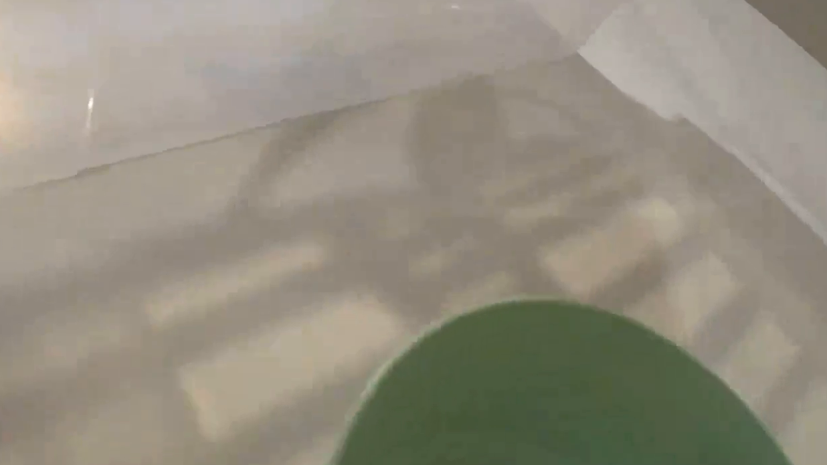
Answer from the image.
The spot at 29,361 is 0 millimetres above the work surface.
